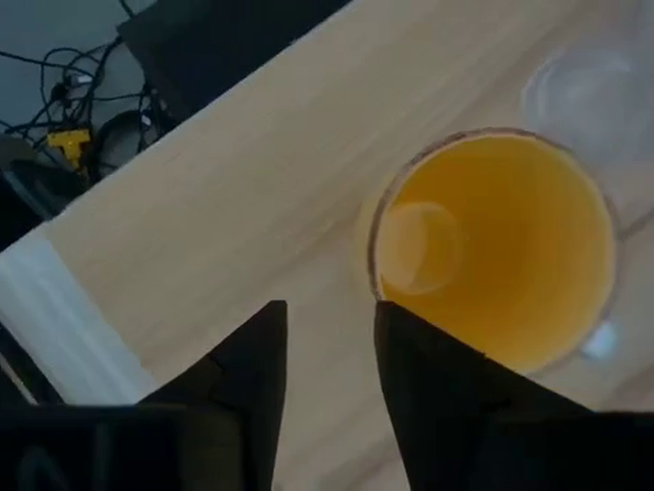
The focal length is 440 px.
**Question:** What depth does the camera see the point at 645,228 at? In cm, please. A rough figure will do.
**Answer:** ~42 cm

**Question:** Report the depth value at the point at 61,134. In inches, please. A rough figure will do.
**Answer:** ~45 in

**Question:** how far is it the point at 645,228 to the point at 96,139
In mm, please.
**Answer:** ~1232 mm

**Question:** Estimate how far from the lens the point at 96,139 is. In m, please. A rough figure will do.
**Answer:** ~1.18 m

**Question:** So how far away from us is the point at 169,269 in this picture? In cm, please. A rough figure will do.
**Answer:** ~24 cm

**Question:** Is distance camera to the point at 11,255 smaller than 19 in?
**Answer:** Yes

